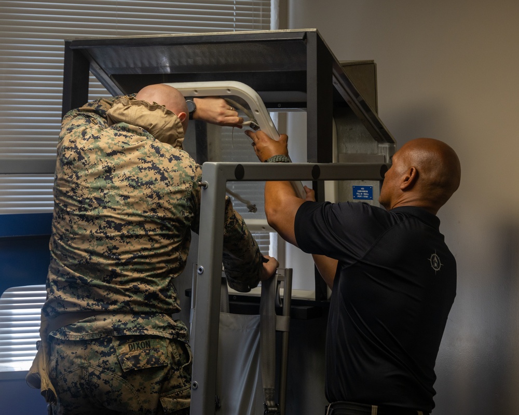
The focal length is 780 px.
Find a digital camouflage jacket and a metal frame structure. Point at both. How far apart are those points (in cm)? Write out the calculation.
Digital camouflage jacket: at (130, 221), depth ≈ 202.1 cm
Metal frame structure: at (243, 63), depth ≈ 234.1 cm
Gap in the image plane ≈ 54.8 cm
Depth gap = 234.1 − 202.1 = 32.0 cm
Straight-line distance = √(gap in the image plane² + depth gap²) = √(54.8² + 32.0²) = 63.5 cm
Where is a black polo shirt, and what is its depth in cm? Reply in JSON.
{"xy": [382, 300], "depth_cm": 213.9}
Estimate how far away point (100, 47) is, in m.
2.248
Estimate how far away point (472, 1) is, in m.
2.775
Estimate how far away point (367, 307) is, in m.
2.149
